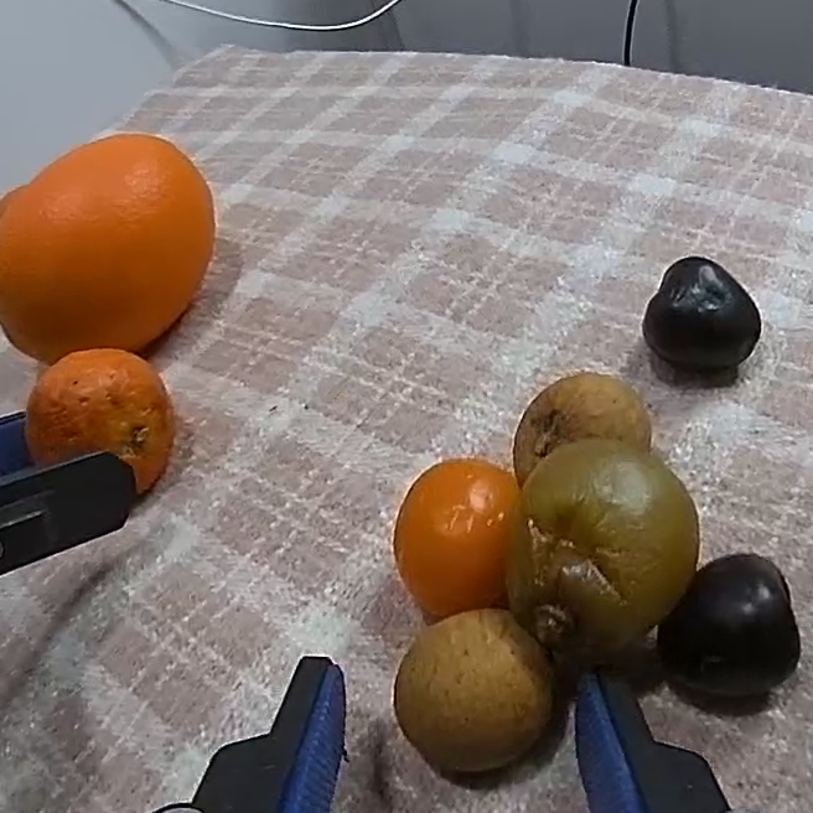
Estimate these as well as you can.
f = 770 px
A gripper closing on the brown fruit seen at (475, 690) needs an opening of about 3 centimeters.
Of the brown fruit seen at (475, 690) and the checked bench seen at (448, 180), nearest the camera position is the brown fruit.
